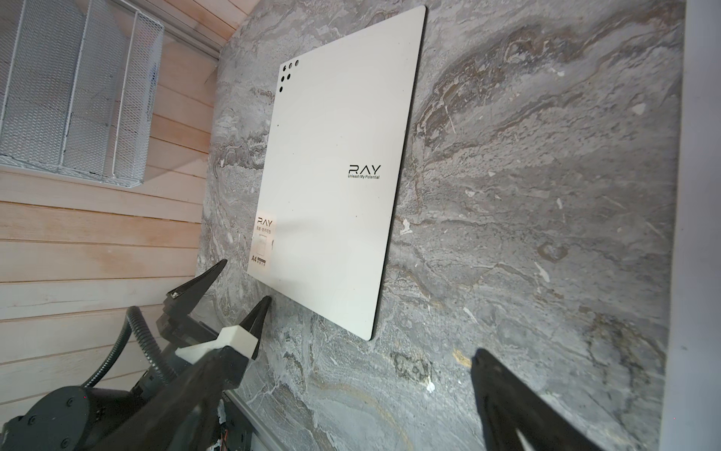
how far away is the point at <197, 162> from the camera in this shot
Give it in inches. Depth: 27.4 in.
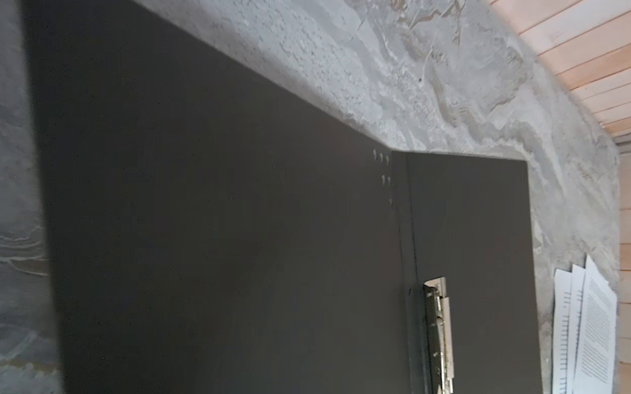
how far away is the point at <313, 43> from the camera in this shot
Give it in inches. Depth: 9.4 in.
